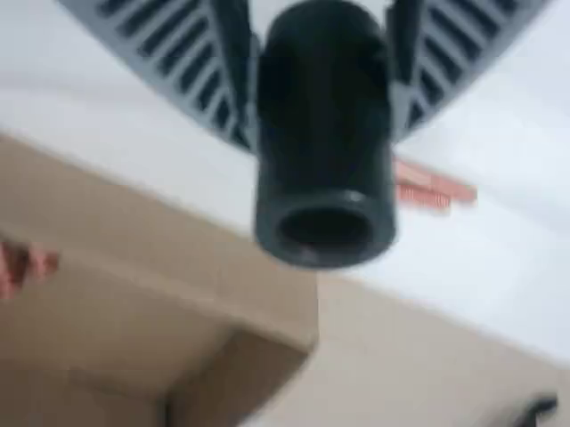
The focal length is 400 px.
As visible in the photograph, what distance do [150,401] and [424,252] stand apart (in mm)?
234

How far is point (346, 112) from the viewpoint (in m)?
0.11

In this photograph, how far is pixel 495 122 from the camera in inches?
10.49

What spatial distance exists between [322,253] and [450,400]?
182 millimetres

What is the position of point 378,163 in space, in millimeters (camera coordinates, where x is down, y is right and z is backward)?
(-12, 26, -108)

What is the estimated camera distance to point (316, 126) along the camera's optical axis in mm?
109

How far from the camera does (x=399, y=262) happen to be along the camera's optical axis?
0.966 feet

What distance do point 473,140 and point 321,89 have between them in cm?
19.5

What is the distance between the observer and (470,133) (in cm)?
26.8

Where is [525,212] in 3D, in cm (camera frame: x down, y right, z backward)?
(0.3, 17.3, -28.6)

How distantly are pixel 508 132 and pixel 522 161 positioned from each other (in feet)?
0.08

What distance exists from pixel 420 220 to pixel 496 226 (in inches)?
2.18

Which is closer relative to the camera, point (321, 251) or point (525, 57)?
point (321, 251)

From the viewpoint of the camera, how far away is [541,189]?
0.28 metres

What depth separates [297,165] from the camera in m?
0.11

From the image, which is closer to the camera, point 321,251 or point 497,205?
point 321,251

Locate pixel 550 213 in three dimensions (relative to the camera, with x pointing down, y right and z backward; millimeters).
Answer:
(5, 191, -286)

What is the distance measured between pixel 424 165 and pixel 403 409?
0.503ft

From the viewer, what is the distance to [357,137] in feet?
0.35

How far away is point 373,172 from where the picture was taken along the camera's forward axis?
0.11 m
